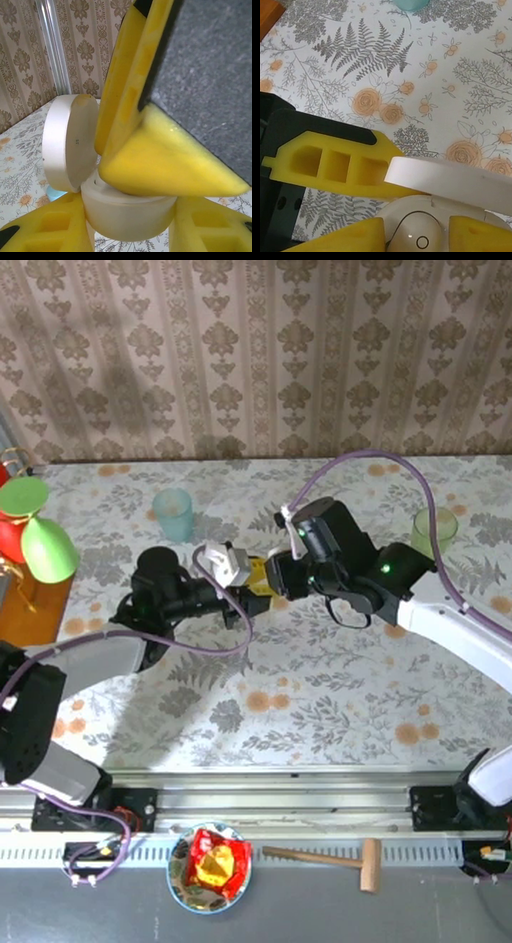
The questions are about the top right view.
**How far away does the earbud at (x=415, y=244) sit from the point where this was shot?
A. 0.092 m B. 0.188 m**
A

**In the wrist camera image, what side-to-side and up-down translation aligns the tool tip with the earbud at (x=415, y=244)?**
0.001 m left; 0.003 m down

